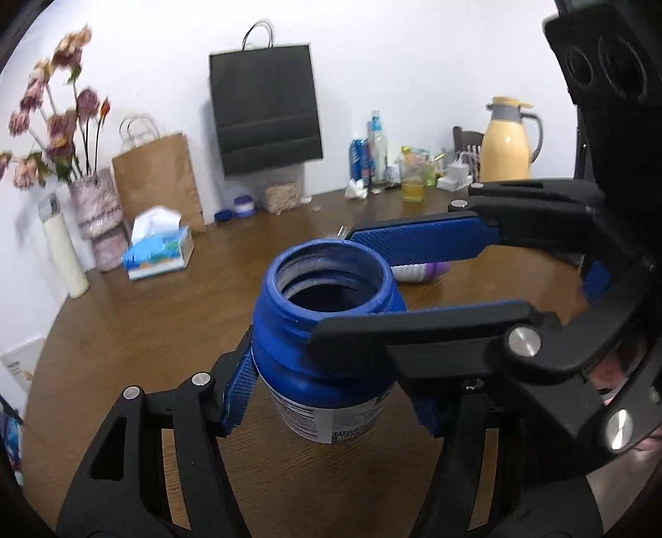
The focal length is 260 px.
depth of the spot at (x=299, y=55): 0.462 m
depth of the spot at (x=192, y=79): 0.457 m
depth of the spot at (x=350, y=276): 0.100 m
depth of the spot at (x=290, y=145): 0.560 m
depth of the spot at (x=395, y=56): 0.691 m
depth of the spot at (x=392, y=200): 0.690 m
